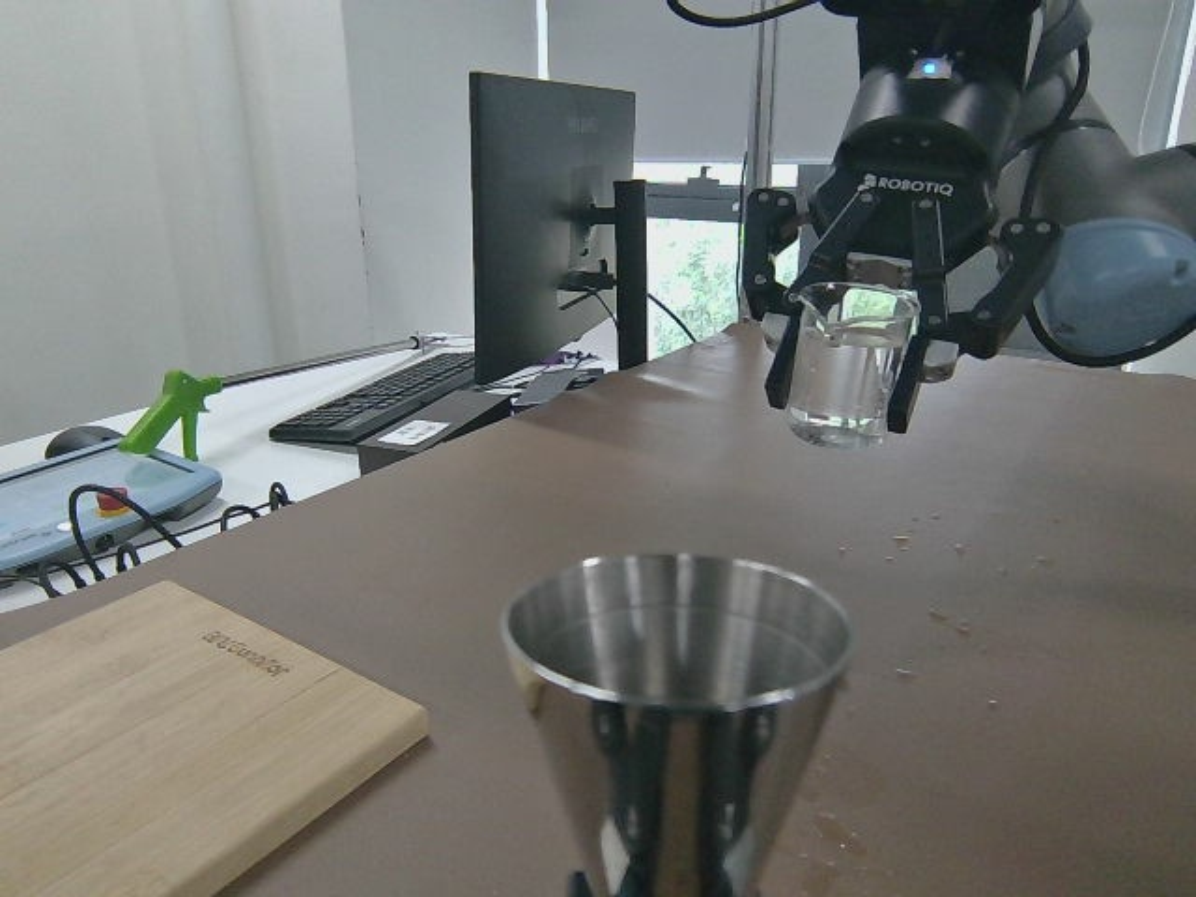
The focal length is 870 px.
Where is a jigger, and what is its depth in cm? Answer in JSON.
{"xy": [679, 673], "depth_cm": 21.7}
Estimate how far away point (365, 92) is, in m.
2.212
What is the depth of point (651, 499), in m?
0.732
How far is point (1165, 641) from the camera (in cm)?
52.3
